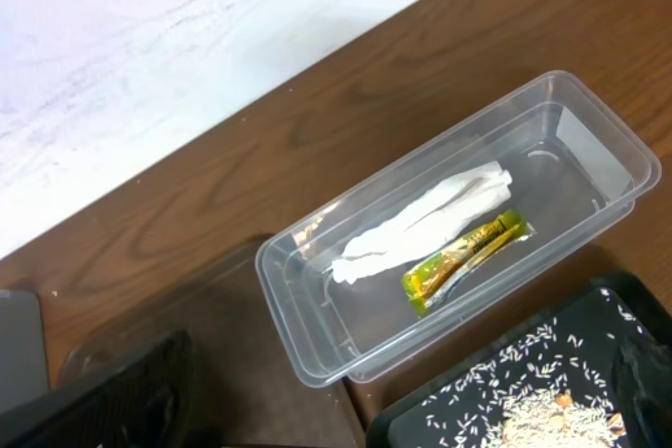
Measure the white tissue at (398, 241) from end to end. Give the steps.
Actual span ~ 19.8 cm
Edges: (338, 281), (507, 171)
Apparent span = sqrt((507 - 338)**2 + (281 - 171)**2) = 202 px
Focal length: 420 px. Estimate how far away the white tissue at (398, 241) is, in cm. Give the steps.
Distance = focal length * actual span / apparent span = 420 * 19.8 / 202 = 41.2 cm
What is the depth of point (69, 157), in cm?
48.7
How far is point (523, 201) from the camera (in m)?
0.430
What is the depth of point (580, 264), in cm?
40.1
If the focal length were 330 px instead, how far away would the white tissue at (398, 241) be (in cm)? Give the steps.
Distance = focal length * actual span / apparent span = 330 * 19.8 / 202 = 32.3 cm
